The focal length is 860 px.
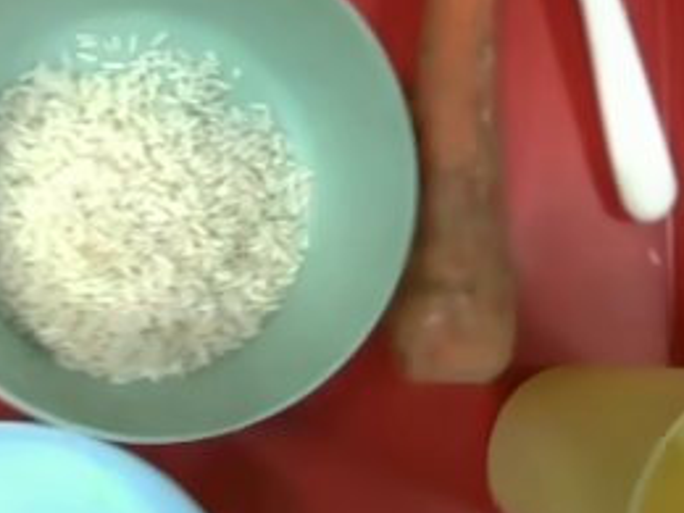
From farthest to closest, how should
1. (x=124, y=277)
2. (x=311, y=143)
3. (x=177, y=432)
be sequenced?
1. (x=311, y=143)
2. (x=124, y=277)
3. (x=177, y=432)

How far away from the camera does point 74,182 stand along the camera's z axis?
0.214 metres

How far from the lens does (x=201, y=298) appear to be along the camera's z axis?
22.3 cm

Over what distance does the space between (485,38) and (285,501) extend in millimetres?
146

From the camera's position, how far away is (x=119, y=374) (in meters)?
0.215

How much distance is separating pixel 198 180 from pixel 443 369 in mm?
82

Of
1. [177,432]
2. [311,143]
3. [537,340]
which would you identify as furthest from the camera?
[537,340]

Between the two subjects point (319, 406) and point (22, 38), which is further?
point (319, 406)

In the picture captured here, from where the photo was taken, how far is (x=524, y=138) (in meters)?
0.272

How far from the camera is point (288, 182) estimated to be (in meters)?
0.239

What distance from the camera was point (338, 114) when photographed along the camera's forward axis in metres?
0.225

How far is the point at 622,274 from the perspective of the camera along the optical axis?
286 mm

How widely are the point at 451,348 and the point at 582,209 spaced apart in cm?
8.3

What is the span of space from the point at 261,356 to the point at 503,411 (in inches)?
3.42

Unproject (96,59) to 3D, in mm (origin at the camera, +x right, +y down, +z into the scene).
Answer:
(-65, -52, 223)

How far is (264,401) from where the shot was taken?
0.201m

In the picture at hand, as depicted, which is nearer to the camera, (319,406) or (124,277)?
(124,277)

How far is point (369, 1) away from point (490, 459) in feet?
0.477

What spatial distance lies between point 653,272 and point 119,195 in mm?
179

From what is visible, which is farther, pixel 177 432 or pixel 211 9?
pixel 211 9

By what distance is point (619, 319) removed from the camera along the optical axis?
0.286m

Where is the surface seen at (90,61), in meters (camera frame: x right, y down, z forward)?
(-0.066, -0.051, 0.222)

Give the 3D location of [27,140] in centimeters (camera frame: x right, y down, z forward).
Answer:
(-7.9, -2.9, 21.3)
